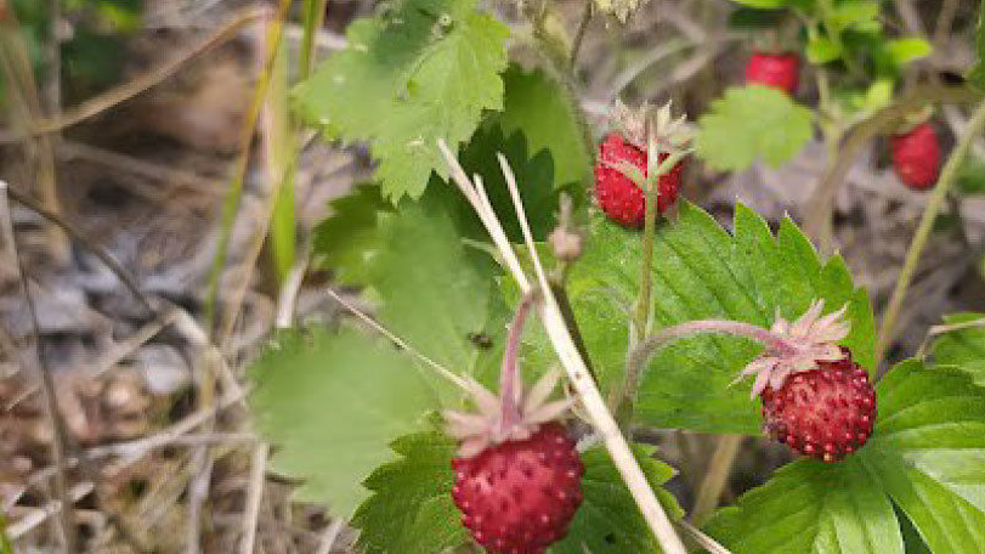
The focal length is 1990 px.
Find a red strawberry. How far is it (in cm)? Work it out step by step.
Pixel: (815, 386)
Edges: (796, 320), (835, 459)
Size in pixels = sqrt((835 - 796)^2 + (459 - 320)^2) = 144 px
Physical size: about 1.4 cm
Distance from the camera = focal length * physical size / size in pixels = 1990 * 1.4 / 144 = 19.3 cm
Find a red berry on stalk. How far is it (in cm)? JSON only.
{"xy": [516, 471], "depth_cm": 18.3}
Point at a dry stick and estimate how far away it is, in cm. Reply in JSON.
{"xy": [60, 454], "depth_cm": 23.7}
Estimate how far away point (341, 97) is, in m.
0.236
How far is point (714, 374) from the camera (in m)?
0.216
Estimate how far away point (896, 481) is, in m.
0.216
